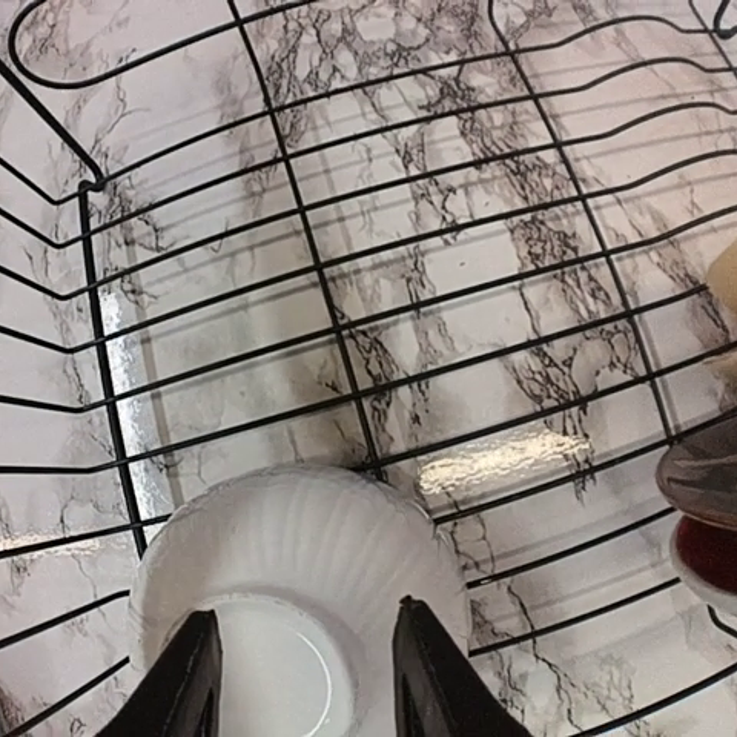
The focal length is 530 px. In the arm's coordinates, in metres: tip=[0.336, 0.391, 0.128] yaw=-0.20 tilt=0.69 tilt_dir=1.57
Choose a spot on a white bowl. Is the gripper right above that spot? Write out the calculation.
White bowl: at (304, 556)
Spot straight below the gripper: (324, 596)
Gap right in the image ≈ -0.006 m
Gap up in the image ≈ 0.009 m
Image right, in the arm's axes = (cos(yaw), sin(yaw)) = (cos(-0.20), sin(-0.20)) = (0.980, -0.199)
Image up, in the arm's axes = (-sin(yaw), cos(yaw)) = (0.199, 0.980)
Move = gap right × image right + gap up × image up = -0.006 × (0.980, -0.199) + 0.009 × (0.199, 0.980) = (-0.004, 0.010) m
Target = tip + move = (0.336, 0.391) + (-0.004, 0.010) = (0.332, 0.401) m
Length of the move = √((-0.004)² + 0.010²) = 0.011 m
Lined up (within 0.02 m)? 0.011 < 0.02, so yes
